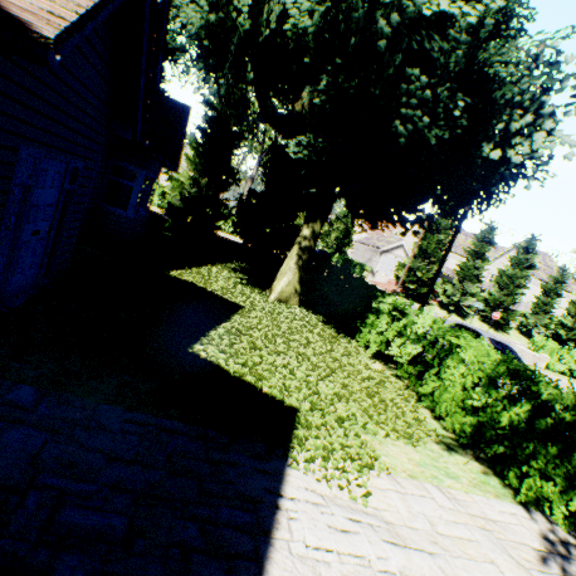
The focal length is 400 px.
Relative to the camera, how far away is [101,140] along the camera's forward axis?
7.73 meters

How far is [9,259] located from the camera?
18.0 ft

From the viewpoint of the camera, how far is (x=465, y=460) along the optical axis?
661 centimetres

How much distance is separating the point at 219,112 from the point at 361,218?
27.9 ft

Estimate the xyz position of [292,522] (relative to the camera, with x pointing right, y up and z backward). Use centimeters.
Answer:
(4, -218, -361)

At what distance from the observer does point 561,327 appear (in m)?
49.5

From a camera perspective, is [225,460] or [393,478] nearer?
[225,460]

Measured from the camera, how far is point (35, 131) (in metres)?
5.02

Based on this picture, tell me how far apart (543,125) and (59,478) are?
12038 mm

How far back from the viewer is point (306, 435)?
5.22 meters

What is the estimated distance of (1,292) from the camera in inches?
218

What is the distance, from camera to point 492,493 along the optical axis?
19.0 feet

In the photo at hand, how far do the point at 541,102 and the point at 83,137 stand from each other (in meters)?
10.4

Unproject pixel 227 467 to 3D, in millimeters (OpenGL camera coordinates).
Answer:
(-628, -1862, -4035)

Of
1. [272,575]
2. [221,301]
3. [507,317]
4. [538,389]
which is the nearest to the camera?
[272,575]

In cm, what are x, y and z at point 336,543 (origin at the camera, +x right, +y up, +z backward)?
(44, -234, -355)

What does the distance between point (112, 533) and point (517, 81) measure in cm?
1416

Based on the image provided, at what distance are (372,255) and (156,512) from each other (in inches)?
2428

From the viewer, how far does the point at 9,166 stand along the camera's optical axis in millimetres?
4639

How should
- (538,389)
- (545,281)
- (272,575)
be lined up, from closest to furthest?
(272,575) < (538,389) < (545,281)

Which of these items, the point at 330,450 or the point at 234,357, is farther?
the point at 234,357

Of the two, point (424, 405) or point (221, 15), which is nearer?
point (424, 405)

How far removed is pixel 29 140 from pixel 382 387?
760cm
